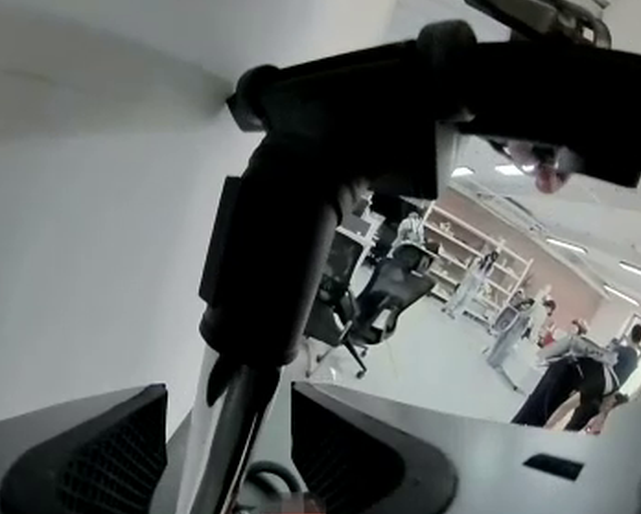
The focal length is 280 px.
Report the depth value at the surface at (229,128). Close to 21.2 cm.
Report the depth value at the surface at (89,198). Close to 9.8 cm.
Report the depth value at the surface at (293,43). Close to 26.0 cm.
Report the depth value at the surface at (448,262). Close to 520.8 cm.
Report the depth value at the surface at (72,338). Close to 12.3 cm.
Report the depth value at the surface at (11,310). Close to 7.2 cm.
